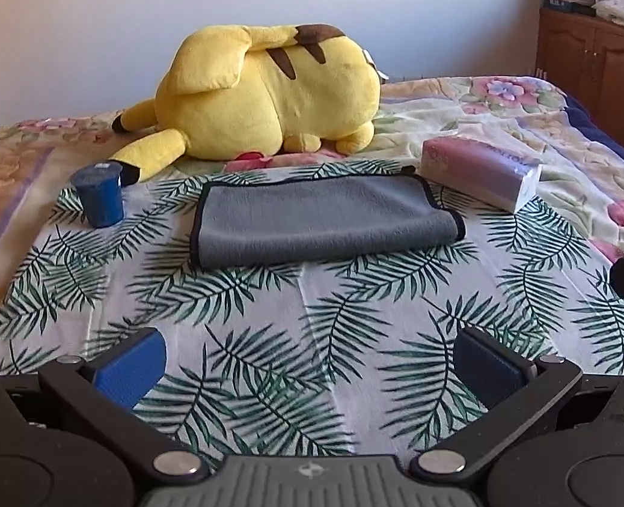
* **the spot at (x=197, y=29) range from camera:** 143.8 centimeters
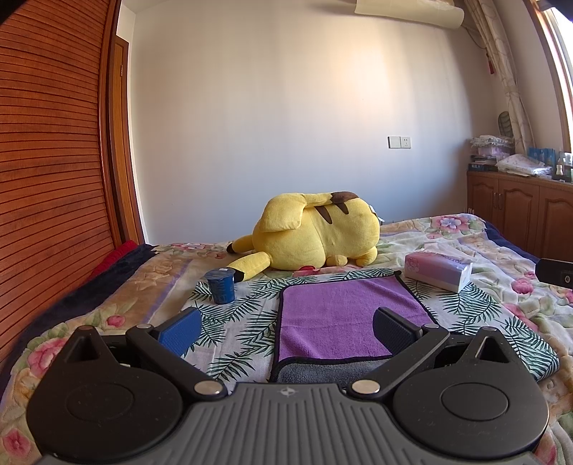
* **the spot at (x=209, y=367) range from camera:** 35.4 centimeters
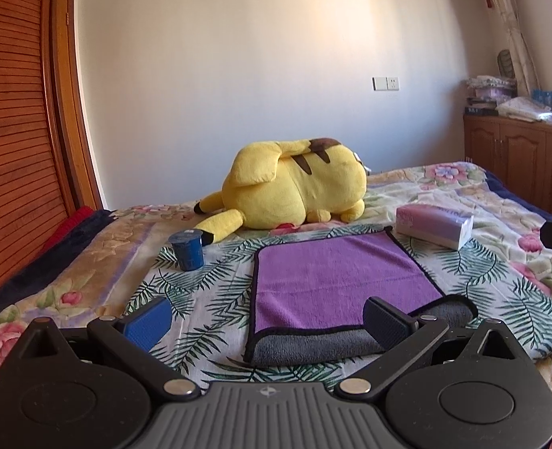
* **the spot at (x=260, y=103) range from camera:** 156.6 centimeters
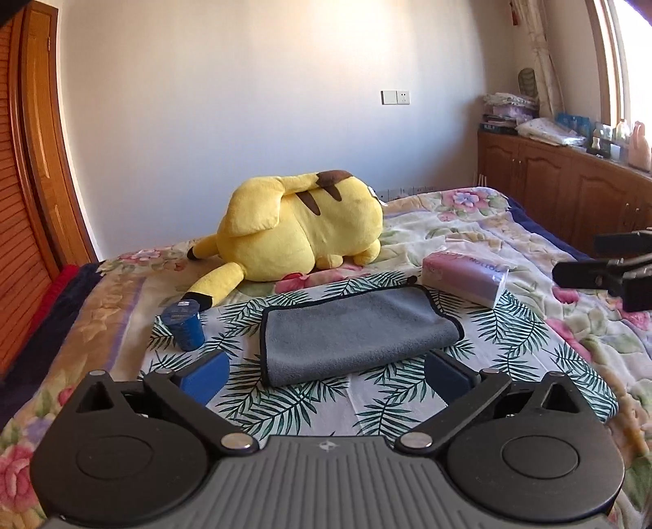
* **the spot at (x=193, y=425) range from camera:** 6.4 centimeters
